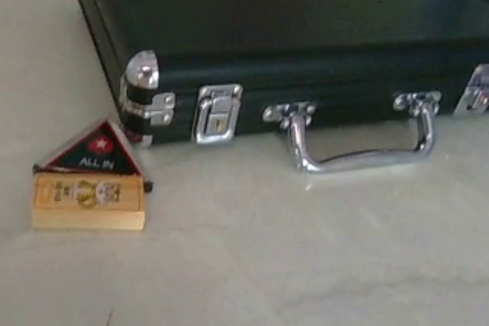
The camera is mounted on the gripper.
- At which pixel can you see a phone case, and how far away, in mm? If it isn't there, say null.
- null
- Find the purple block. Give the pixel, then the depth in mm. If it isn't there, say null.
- null
- Is a black case visible?
- yes
